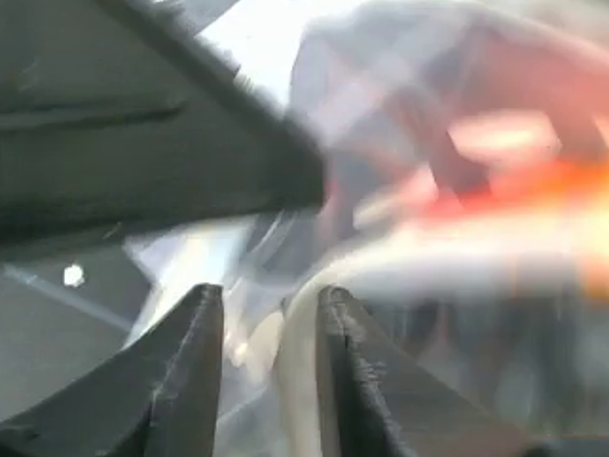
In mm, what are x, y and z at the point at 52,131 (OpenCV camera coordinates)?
(-45, -17, 130)

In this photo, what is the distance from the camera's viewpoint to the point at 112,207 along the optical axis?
139mm

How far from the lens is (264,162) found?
14.6 cm

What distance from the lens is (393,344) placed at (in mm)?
111

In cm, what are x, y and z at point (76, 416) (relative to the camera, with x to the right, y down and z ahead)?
(-2.5, 2.1, 8.1)

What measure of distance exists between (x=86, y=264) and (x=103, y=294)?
2.0 cm

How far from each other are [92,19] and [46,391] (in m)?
0.299

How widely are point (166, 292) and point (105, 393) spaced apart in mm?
305

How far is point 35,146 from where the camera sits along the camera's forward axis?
13.0 centimetres

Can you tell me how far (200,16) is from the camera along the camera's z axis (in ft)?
1.451

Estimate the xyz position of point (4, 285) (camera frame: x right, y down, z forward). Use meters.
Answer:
(-0.164, 0.031, 0.400)

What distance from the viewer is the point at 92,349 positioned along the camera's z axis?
0.386m

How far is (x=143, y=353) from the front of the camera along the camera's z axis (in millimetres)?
104

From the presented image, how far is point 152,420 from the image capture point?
8.2 centimetres

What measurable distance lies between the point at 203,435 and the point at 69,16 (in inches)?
2.89

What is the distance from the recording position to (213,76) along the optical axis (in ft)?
0.447

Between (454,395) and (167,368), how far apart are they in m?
0.037
